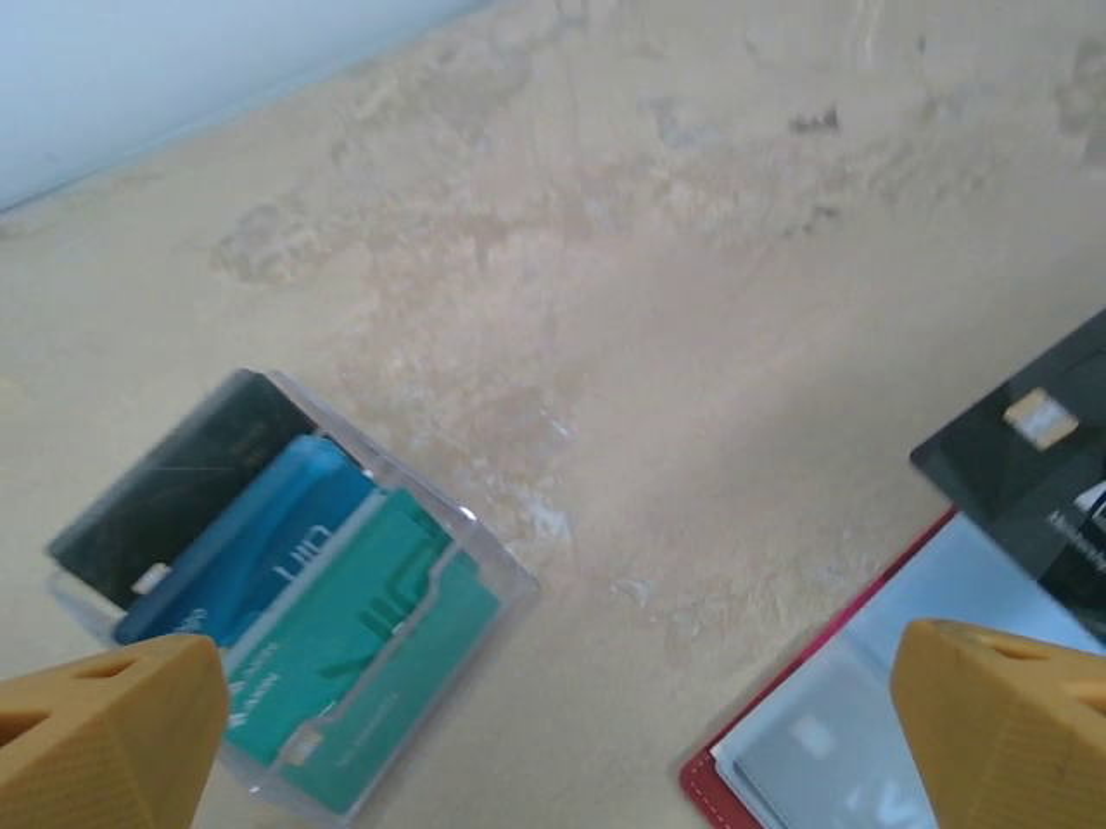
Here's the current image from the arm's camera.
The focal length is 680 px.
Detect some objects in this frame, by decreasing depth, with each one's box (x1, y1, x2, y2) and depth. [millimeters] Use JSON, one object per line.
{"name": "blue card", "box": [114, 435, 375, 646], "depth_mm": 228}
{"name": "black card", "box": [47, 370, 316, 608], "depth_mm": 228}
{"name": "red notebook", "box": [679, 511, 956, 829], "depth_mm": 215}
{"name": "clear plastic box", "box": [48, 373, 537, 826], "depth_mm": 215}
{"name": "green card", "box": [226, 490, 499, 813], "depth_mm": 214}
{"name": "black card", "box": [911, 311, 1106, 641], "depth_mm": 146}

